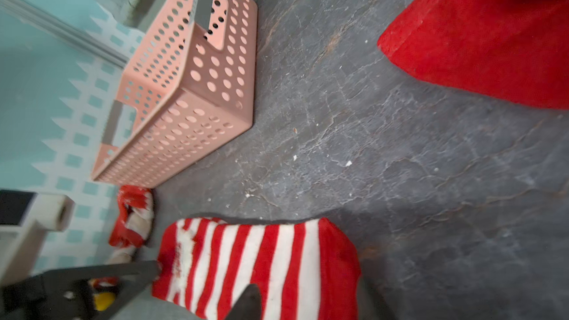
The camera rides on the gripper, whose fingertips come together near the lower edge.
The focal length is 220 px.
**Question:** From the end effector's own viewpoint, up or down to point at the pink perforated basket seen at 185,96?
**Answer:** Shift up.

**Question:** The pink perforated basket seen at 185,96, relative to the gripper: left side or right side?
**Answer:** It's left for the pink perforated basket seen at 185,96.

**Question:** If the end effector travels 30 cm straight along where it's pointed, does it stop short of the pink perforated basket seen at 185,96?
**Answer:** no

